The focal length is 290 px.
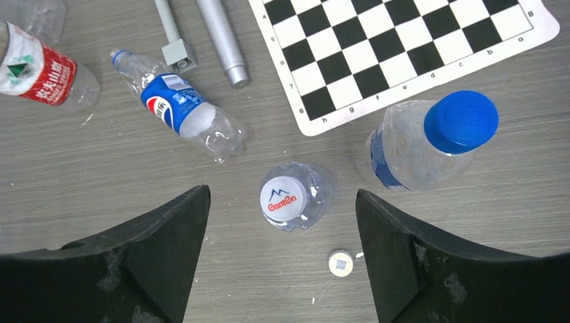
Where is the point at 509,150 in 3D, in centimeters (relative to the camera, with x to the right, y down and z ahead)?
(27.1, -1.5, 35.0)

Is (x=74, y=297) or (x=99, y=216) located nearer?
(x=74, y=297)

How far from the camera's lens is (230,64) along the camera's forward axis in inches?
15.09

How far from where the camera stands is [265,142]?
15.56 inches

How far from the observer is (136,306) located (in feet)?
0.264

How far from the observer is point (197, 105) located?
0.359 metres

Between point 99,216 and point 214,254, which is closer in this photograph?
point 214,254

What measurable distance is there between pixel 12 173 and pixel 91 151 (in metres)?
0.140

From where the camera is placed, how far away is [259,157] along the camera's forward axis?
395mm

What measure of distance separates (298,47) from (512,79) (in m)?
0.273

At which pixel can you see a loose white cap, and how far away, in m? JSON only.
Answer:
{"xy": [341, 263], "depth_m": 0.355}

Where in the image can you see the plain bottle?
(317,191)

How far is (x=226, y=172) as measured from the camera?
1.310 feet

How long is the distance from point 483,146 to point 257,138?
0.287m

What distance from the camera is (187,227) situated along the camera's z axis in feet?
0.394

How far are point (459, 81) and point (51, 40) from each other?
23.67 inches

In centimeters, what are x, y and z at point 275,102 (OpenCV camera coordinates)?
(-1.6, -8.2, 39.8)

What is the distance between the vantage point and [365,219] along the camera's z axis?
13.1 cm

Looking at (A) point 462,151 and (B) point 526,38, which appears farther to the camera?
(B) point 526,38

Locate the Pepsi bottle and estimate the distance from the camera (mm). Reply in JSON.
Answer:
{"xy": [181, 108], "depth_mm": 356}
